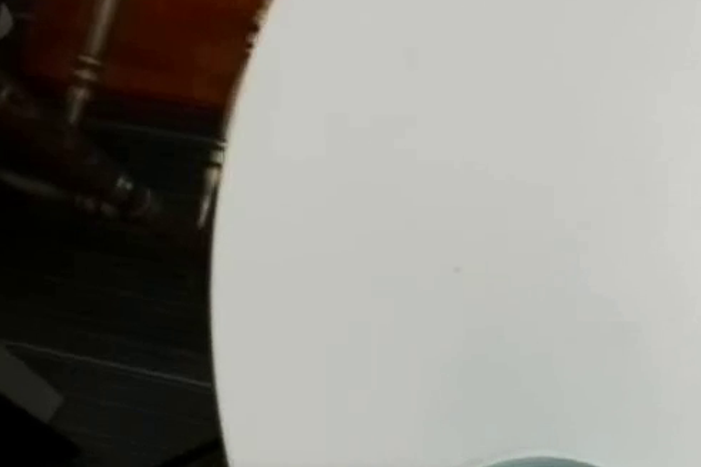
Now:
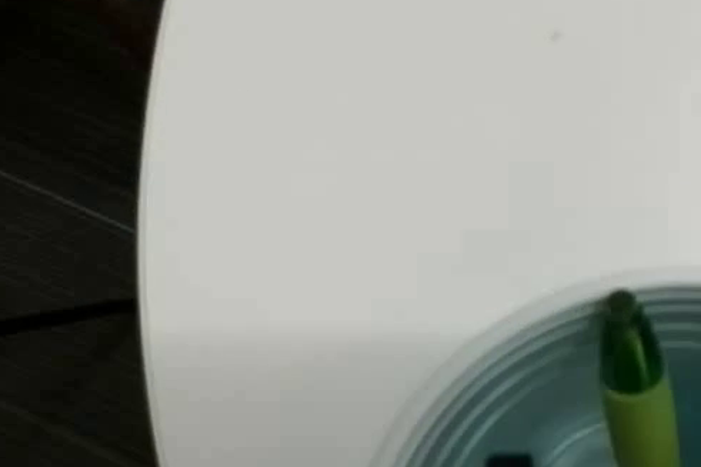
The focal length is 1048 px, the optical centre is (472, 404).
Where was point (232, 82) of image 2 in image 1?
[259, 341]
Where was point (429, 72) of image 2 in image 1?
[380, 308]
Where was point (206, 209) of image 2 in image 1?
[260, 424]
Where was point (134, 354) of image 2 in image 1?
out of view
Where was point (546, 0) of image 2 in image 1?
[443, 248]
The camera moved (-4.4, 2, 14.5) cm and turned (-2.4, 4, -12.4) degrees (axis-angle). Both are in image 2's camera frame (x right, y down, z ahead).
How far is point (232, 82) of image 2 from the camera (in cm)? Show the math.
Same point in image 1: (259, 341)
Lens distortion: small
Corrected for the turn = (259, 341) rotated by (2.4, -4, 12.4) degrees = (205, 242)
Disparity in y = 242 - 82 = 160 px
Pixels from centre = 242 - 404 = -162 px
Depth = (focal length * move down - pixels from centre * move ahead) / disparity = (1048 * 2 - (-162) * 14.5) / 160 = (2096 - (-2349)) / 160 = 4445 / 160 = 27.8 cm
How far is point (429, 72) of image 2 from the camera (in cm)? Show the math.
Same point in image 1: (380, 308)
Lens distortion: small
Corrected for the turn = (380, 308) rotated by (2.4, -4, 12.4) degrees = (334, 237)
Disparity in y = 237 - 72 = 165 px
Pixels from centre = 237 - 404 = -167 px
Depth = (focal length * move down - pixels from centre * move ahead) / disparity = (1048 * 2 - (-167) * 14.5) / 165 = (2096 - (-2421.5)) / 165 = 4517.5 / 165 = 27.4 cm
